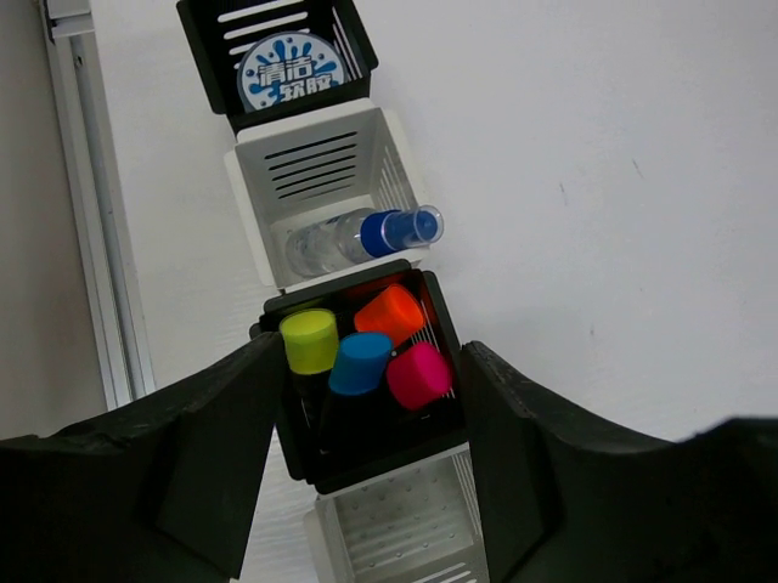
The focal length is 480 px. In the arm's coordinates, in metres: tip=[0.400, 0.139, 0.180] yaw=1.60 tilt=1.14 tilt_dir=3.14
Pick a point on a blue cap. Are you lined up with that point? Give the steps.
Blue cap: pixel (362, 352)
Spot straight below the gripper: (365, 372)
Error right in the image ~ -0.002 m
Error up in the image ~ 0.008 m
Image right, in the arm's axes = (cos(yaw), sin(yaw)) = (cos(1.60), sin(1.60)) = (-0.029, 1.000)
Image up, in the arm's axes = (-sin(yaw), cos(yaw)) = (-1.000, -0.029)
Move = error right * image right + error up * image up = -0.002 * (-0.029, 1.000) + 0.008 * (-1.000, -0.029) = (-0.008, -0.002) m
New position = tip + move = (0.400, 0.139) + (-0.008, -0.002) = (0.392, 0.137) m
Length of the move = sqrt((-0.008)**2 + (-0.002)**2) = 0.008 m
Lined up (within 0.02 m)? 0.008 < 0.02, so yes
